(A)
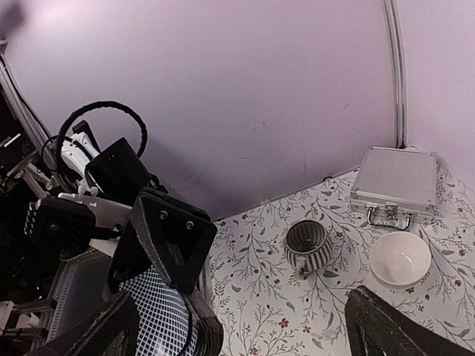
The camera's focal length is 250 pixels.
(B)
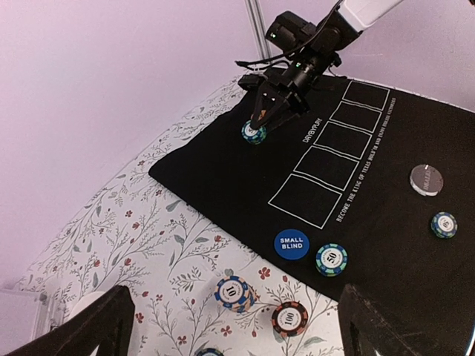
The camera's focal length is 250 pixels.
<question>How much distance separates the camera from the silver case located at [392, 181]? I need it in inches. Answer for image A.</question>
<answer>20.5 in</answer>
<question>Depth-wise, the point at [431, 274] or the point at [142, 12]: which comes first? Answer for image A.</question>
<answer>the point at [431, 274]</answer>
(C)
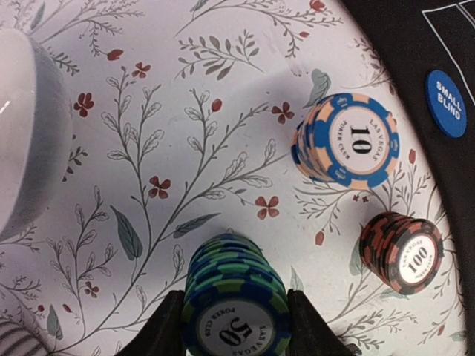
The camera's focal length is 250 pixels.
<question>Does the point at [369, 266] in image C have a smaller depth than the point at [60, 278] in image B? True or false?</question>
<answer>true</answer>
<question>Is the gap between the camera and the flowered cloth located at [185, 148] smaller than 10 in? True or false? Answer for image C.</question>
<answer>true</answer>
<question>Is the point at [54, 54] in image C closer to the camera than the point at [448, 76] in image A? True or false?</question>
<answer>true</answer>
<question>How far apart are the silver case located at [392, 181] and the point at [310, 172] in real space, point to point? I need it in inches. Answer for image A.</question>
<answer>11.0 in</answer>
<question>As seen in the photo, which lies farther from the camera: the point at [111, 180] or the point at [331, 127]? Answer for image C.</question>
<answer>the point at [111, 180]</answer>
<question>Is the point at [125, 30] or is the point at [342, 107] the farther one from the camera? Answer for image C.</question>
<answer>the point at [125, 30]</answer>
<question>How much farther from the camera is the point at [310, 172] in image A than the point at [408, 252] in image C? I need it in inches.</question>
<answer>25.8 in</answer>
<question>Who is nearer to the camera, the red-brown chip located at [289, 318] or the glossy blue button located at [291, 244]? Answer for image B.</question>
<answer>the red-brown chip</answer>
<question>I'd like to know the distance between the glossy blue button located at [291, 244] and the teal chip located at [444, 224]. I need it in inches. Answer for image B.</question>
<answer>8.9 in</answer>
